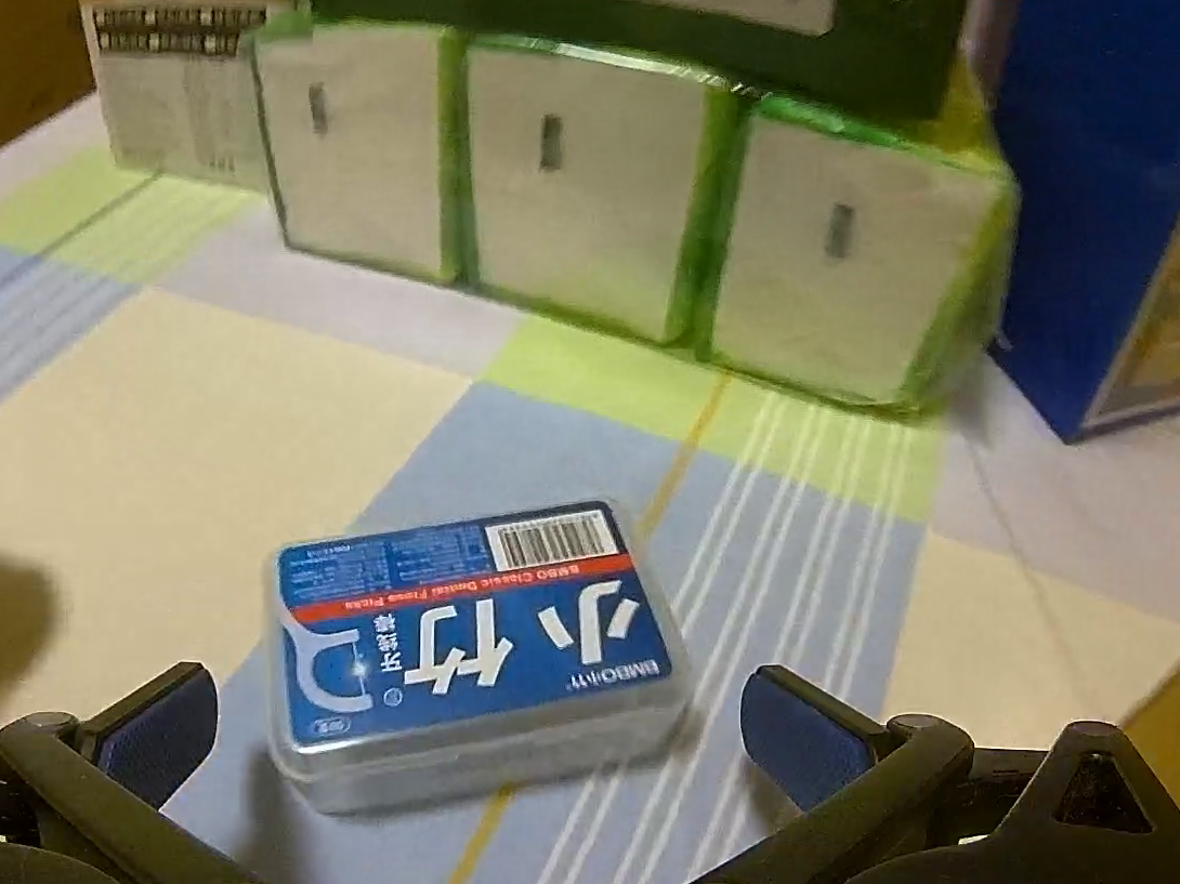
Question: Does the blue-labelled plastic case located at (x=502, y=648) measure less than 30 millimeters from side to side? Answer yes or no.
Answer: No

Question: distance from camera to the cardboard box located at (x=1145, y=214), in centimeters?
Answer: 18.1

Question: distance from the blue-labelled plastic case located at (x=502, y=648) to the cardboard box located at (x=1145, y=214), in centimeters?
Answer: 23.7

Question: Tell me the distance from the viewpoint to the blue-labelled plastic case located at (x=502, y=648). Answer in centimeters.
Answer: 15.7

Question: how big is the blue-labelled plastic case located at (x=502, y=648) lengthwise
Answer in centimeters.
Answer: 8.1

